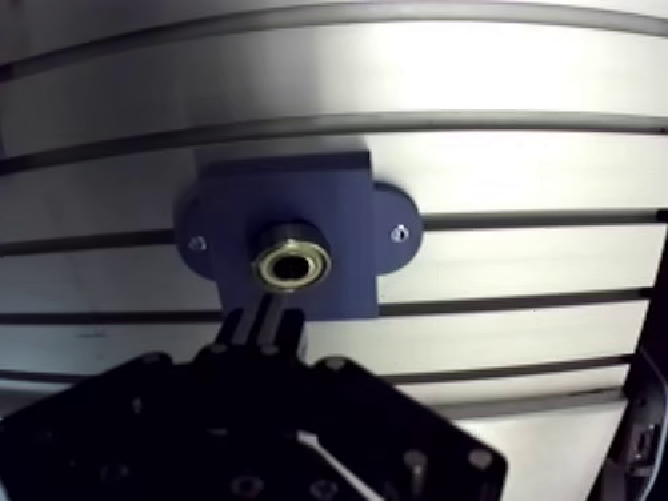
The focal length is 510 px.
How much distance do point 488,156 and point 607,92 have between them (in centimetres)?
6.7

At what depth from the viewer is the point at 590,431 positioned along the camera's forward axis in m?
0.293

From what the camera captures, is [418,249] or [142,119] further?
[418,249]

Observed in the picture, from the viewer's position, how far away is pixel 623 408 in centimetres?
28.3

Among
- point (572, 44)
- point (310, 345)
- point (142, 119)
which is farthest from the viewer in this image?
point (310, 345)

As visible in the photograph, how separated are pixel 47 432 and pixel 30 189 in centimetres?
18.6

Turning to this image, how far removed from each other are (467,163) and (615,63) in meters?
0.088

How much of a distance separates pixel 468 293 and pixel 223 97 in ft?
0.512

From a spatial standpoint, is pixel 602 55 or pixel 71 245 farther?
pixel 71 245

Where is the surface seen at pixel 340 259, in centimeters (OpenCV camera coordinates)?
(0.3, 0.4, 22.5)

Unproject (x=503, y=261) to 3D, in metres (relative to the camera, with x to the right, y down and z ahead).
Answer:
(0.086, 0.006, 0.251)

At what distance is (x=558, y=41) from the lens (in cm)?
19.8

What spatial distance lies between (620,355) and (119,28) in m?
0.334

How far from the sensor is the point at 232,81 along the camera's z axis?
0.703 ft

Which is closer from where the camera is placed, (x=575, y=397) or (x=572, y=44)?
(x=572, y=44)

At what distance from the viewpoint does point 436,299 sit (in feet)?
0.861

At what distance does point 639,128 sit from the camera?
219 mm

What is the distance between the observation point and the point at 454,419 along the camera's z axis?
0.297 metres

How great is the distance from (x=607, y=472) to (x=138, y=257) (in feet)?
1.187

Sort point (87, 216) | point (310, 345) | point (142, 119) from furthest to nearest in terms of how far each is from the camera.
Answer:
1. point (310, 345)
2. point (87, 216)
3. point (142, 119)

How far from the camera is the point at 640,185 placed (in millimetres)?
227

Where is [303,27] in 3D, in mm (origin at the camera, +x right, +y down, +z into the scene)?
(-14, -95, 202)

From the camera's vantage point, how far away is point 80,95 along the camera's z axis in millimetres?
217
